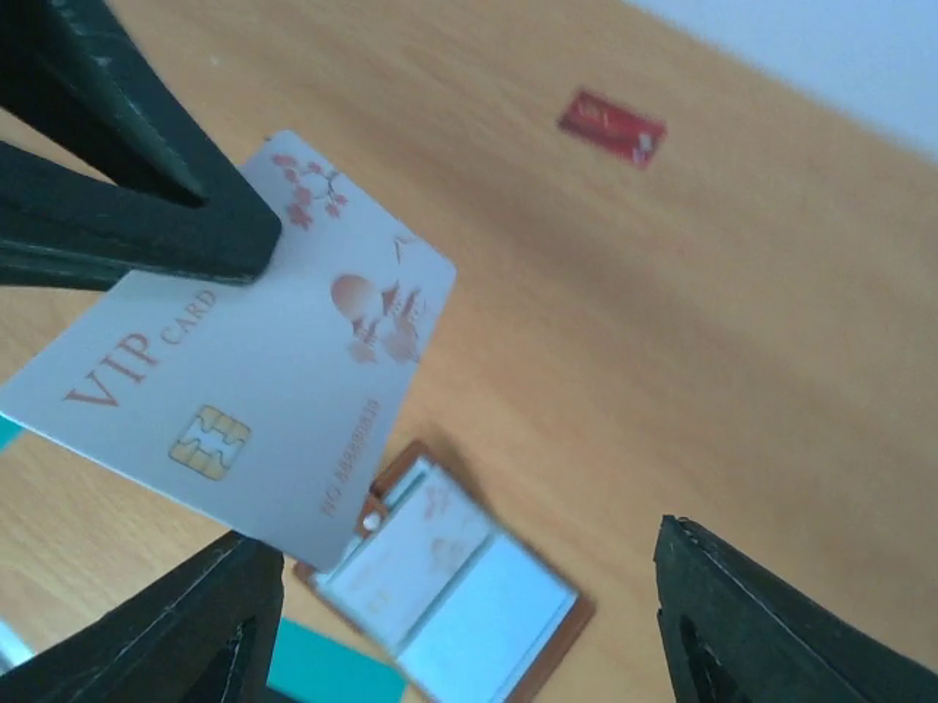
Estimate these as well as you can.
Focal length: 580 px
[request] Would the teal card at (314,670) lead if the teal card at (314,670) and the thin card at (245,402) got reeled in toward the camera together?
(A) no
(B) yes
[reply] A
[request] If depth keying removed only the more distant of the thin card at (245,402) and the teal card at (314,670), would the teal card at (314,670) stay in the picture?
(A) yes
(B) no
[reply] B
[request] If the robot must leave behind whichever item appears nearer the top of the photo, which of the teal card at (314,670) or the thin card at (245,402) does it take?
(A) the thin card
(B) the teal card
[reply] B
[request] Moving the teal card at (314,670) the greatest distance sideways to touch a side border, which border, right or left, would it touch?
(A) right
(B) left
[reply] A
